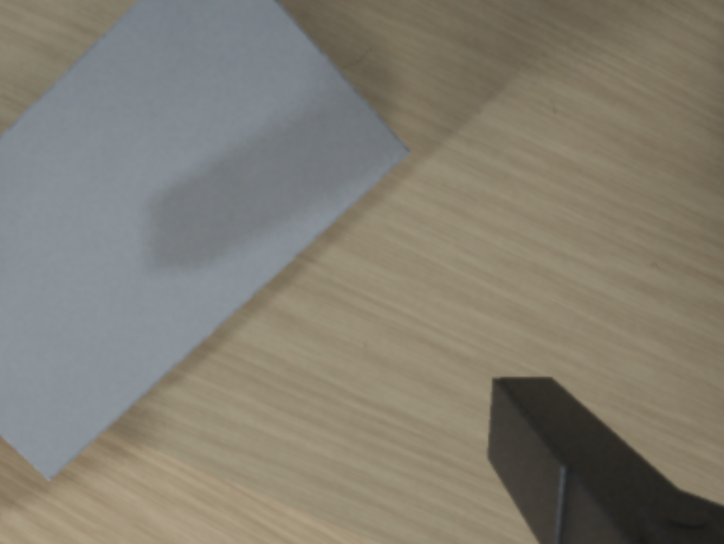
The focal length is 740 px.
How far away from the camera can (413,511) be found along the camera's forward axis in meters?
0.212

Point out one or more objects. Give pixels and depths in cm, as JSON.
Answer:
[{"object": "box", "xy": [130, 208], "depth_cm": 15.6}]

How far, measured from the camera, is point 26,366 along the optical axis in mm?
159

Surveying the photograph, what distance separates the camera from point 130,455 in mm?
198

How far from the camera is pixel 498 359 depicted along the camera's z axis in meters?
0.207

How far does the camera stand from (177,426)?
19.6 cm

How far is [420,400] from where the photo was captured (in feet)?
0.675

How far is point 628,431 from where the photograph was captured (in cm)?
21.7

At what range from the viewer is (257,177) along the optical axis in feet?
0.523
